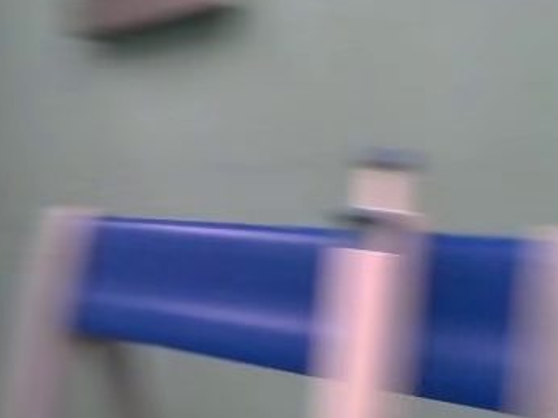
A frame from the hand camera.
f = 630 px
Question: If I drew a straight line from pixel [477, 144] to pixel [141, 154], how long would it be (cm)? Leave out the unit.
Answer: 45.9

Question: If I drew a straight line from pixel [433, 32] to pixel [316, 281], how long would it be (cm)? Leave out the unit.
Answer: 43.7

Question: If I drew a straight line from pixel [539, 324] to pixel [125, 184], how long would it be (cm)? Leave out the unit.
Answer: 74.3

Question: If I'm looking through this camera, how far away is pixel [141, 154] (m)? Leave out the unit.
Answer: 0.880

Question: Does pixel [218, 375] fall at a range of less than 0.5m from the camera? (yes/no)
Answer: no

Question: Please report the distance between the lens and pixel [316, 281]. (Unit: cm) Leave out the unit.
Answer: 28.7

